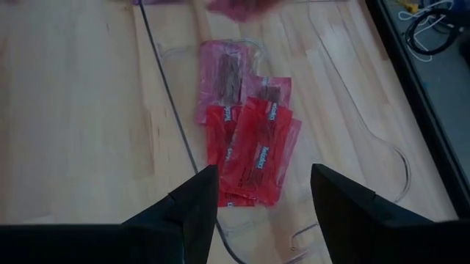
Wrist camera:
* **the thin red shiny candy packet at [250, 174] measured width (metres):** 0.06
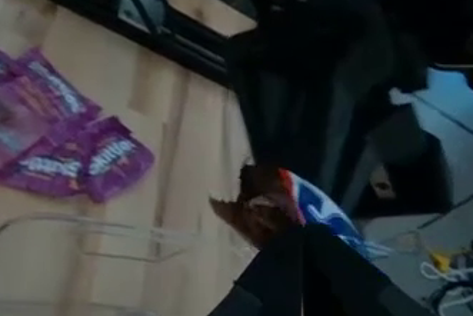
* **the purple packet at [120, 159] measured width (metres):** 0.06
